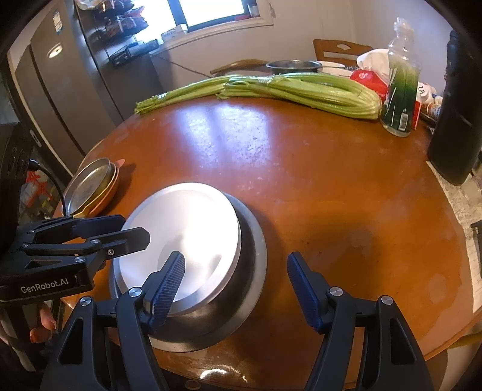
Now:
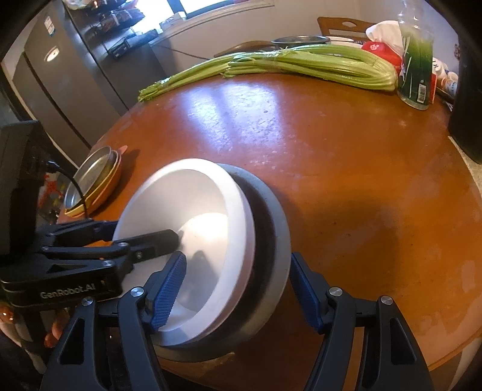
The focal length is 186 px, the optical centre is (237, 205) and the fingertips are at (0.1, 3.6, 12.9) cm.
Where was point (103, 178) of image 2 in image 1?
[101, 189]
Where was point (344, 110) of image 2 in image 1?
[327, 139]
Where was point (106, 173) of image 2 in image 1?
[104, 185]
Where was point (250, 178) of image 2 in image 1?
[236, 204]
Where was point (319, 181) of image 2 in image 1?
[298, 206]
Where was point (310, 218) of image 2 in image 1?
[287, 238]
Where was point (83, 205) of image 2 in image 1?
[81, 213]
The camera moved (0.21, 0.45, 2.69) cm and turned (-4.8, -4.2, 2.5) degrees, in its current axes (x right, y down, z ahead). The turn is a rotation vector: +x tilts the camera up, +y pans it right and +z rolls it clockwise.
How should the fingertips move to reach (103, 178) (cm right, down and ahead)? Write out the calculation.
In image 1: (101, 189)
Lens distortion: large, but it has little effect on this depth
Corrected for the turn = (101, 189) rotated by (4.8, 4.2, -2.5) degrees = (119, 180)
Disparity in x = 119 - 103 = 16 px
Pixels from centre = 119 - 237 = -118 px
Depth = (focal length * move right - pixels from centre * move ahead) / disparity = (186 * 0.21 - (-118) * 2.69) / 16 = (39.06 - (-317.42)) / 16 = 356.48 / 16 = 22.3 cm
Right of the camera ≈ -20.1 cm
Down from the camera ≈ -4.1 cm
Offset = (right, down, depth) - fingertips = (-20.1, -4.1, 22.3) - (0.1, 3.6, 12.9) = (-20.2, -7.7, 9.4) cm
Between the fingers? no
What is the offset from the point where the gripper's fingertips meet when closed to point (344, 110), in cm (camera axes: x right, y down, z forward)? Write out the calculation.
In image 1: (327, 139)
Lens distortion: too large to triangulate
Depth ≈ 20.4 cm
Right of the camera ≈ 14.9 cm
Down from the camera ≈ -13.3 cm
Offset = (right, down, depth) - fingertips = (14.9, -13.3, 20.4) - (0.1, 3.6, 12.9) = (14.8, -16.9, 7.5) cm
Between the fingers? no
